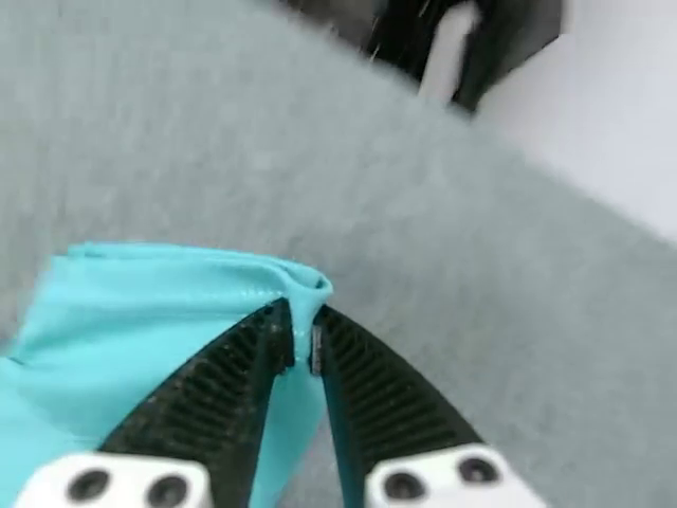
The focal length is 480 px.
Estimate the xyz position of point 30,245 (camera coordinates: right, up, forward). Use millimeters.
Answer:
(-169, 1, 270)

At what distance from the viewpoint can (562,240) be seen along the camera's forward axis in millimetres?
387

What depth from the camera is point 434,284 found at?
34.6 centimetres

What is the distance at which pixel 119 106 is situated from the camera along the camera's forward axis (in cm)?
30.2

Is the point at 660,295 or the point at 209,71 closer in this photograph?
the point at 209,71

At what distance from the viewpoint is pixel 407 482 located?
0.248 ft

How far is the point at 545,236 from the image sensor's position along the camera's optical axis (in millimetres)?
383

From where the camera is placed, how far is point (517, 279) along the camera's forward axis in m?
0.368

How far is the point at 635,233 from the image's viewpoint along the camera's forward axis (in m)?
0.410

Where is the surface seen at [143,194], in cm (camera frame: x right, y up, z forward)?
(-11.6, 3.2, 29.4)

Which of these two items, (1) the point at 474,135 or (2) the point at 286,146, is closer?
(2) the point at 286,146

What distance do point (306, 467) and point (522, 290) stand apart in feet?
0.668

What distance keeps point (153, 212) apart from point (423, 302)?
7.47 inches

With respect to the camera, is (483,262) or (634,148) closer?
(483,262)

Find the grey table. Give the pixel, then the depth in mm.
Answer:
[456, 245], 357 mm

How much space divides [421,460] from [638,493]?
38.7cm

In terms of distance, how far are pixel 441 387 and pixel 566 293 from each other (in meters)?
0.132

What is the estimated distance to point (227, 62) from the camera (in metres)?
0.328

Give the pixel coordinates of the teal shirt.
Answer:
[148,307]
